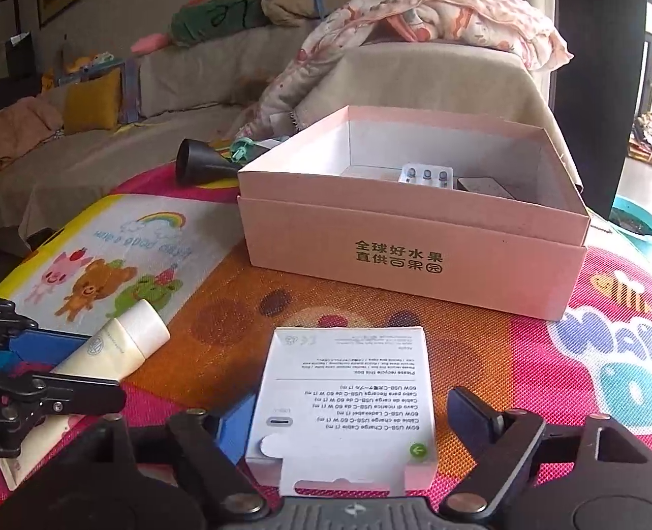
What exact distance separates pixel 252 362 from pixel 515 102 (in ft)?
1.412

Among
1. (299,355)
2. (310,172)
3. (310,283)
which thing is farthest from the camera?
(310,172)

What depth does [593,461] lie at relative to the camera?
0.174 feet

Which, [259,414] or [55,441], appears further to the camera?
[55,441]

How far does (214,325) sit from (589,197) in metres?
1.079

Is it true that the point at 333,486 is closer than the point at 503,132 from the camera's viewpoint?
Yes

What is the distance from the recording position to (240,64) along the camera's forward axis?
1138mm

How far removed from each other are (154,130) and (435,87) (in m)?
0.853

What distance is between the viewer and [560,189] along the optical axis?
216 mm

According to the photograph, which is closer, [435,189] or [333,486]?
[333,486]

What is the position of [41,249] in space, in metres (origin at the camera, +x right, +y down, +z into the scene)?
(-0.302, -0.025, 0.320)

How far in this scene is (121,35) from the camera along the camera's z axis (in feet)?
4.701

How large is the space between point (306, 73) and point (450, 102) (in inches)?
9.08

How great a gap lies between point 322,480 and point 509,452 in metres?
0.055

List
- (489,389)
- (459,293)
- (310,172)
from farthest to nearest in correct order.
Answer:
1. (310,172)
2. (459,293)
3. (489,389)

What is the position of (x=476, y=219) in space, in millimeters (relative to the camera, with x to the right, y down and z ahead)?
(73, -24, 176)

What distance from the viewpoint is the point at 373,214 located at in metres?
0.196

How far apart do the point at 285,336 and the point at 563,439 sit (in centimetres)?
10.5

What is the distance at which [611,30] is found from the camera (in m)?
0.586

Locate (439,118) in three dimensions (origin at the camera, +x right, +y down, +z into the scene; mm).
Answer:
(105, -142, 331)

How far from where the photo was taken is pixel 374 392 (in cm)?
11.9

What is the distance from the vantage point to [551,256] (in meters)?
0.167

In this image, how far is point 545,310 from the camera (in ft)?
0.605
